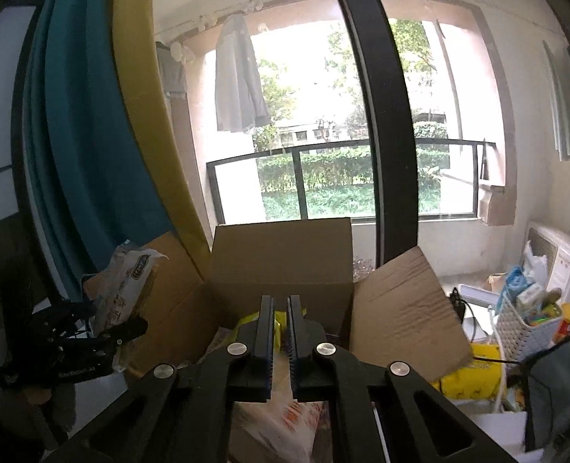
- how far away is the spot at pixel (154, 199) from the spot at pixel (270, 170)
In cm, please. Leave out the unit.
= 158.2
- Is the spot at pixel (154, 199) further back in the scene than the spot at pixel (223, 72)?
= no
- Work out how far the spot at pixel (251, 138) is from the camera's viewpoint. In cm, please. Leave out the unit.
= 181.0
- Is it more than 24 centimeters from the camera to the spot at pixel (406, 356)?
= no
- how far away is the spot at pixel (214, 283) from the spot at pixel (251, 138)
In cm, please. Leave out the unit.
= 162.1
